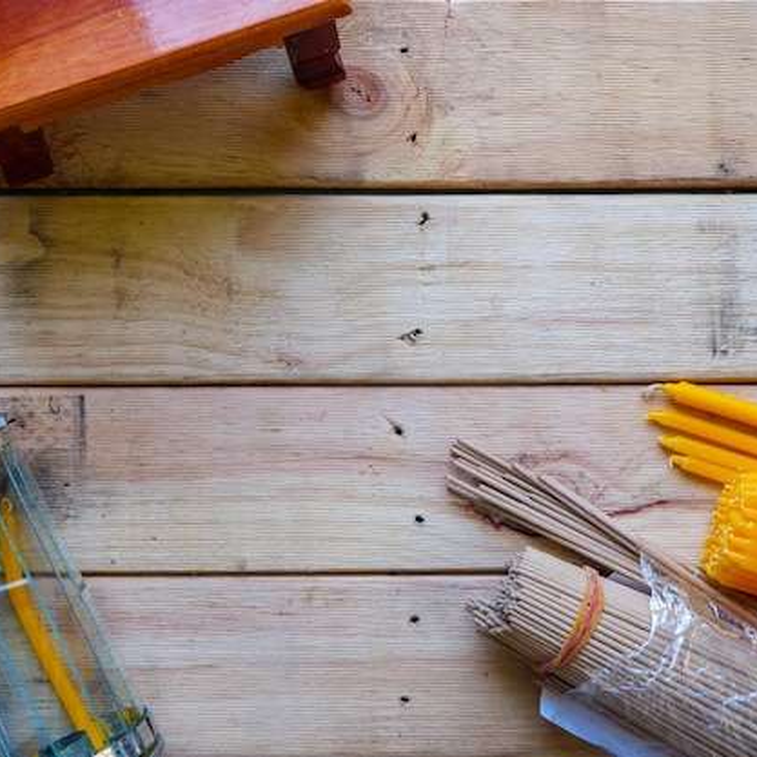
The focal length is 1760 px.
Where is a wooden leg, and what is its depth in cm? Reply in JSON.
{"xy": [15, 155], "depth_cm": 73.7}
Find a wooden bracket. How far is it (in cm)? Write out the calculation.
Pixel: (316, 57)
Edge pixels: (309, 29), (324, 86)
Span in pixels = √((324 - 309)² + (86 - 29)²) = 59 px
True span ≈ 2.4 cm
Depth = focal length · true span / span in pixels = 1760 · 2.4 / 59 = 71.6 cm
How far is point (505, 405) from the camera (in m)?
0.76
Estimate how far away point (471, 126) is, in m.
0.77
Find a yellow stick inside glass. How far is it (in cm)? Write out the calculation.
Pixel: (40, 632)
Edge pixels: (0, 503), (95, 748)
Span in pixels = √((95 - 0)² + (748 - 503)²) = 263 px
True span ≈ 11.2 cm
Depth = focal length · true span / span in pixels = 1760 · 11.2 / 263 = 75.0 cm
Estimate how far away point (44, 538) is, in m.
0.76
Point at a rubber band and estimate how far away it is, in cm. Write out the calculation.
Pixel: (580, 625)
Edge pixels: (549, 674), (601, 580)
Span in pixels = √((601 - 549)² + (674 - 580)²) = 107 px
True span ≈ 4.4 cm
Depth = focal length · true span / span in pixels = 1760 · 4.4 / 107 = 72.4 cm
